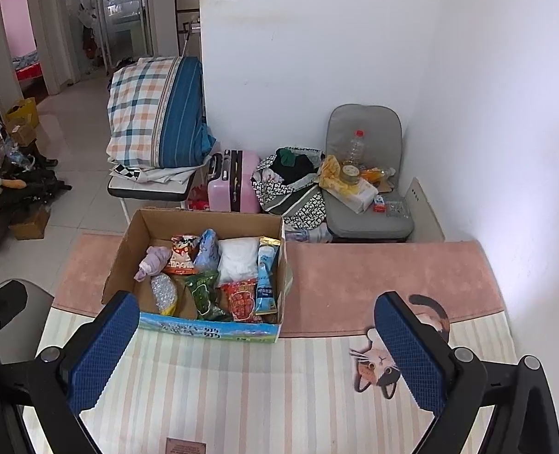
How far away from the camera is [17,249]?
4.390 feet

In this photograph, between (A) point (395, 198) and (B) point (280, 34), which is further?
(A) point (395, 198)

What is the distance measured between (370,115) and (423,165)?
33.2 cm

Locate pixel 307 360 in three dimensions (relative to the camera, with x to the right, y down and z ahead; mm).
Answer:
(60, 267, 526)

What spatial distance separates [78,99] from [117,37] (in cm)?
121.8

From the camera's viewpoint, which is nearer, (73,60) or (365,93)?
(365,93)

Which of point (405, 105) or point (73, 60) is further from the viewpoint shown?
point (73, 60)

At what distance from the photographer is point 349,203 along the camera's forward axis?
1216 mm

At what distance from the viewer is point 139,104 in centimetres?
111.4

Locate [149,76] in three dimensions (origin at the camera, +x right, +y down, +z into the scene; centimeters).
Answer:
(-61.3, -71.6, 111.7)

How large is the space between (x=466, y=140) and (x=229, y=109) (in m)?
1.011

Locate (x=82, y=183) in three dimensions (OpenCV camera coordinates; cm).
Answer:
(-152.3, -32.1, 181.2)

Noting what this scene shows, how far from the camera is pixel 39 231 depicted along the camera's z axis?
1.411 meters

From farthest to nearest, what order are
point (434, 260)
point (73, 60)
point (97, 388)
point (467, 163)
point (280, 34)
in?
point (73, 60)
point (280, 34)
point (467, 163)
point (434, 260)
point (97, 388)

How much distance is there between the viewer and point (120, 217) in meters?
1.642

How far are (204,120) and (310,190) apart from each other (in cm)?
59.9

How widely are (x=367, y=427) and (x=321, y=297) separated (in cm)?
31.1

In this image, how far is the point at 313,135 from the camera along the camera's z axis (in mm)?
1323

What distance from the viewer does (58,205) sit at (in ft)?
5.391

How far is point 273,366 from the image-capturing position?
512 millimetres

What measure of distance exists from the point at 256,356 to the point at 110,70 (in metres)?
4.463

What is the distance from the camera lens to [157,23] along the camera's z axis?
2788 millimetres

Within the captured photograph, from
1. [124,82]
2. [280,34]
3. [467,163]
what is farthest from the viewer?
[124,82]
